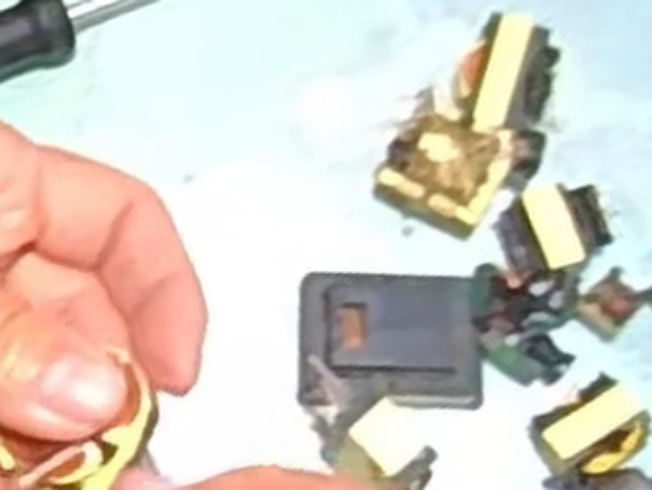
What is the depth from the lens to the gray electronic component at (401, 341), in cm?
47.5
